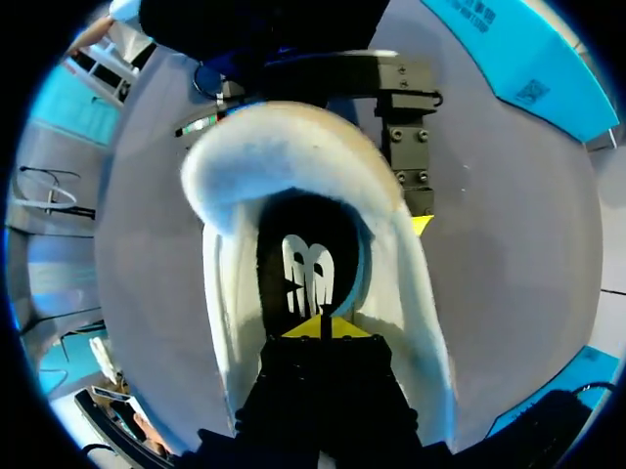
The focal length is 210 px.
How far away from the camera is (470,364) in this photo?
13.2 cm

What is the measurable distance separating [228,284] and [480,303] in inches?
7.25

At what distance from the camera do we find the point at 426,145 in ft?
0.27

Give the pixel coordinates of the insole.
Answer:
(307, 270)

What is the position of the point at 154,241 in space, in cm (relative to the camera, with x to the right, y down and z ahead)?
(-18.8, 0.2, 16.6)

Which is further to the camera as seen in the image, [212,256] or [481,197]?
[481,197]

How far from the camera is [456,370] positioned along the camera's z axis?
134mm

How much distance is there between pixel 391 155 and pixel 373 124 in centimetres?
8.3

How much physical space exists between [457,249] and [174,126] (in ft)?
1.05

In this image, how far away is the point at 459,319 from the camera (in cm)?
13.6

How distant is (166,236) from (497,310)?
0.33 meters

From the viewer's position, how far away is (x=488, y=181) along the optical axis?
13.5cm

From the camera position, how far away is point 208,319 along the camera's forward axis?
0.16 m

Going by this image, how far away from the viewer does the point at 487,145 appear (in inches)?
5.30

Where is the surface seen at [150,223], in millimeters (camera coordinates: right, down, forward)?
(-198, -19, 167)

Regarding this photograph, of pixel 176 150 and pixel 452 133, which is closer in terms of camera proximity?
pixel 452 133

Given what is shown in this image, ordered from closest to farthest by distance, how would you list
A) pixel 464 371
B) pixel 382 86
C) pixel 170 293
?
pixel 382 86, pixel 464 371, pixel 170 293

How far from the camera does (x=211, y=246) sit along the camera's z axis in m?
0.06
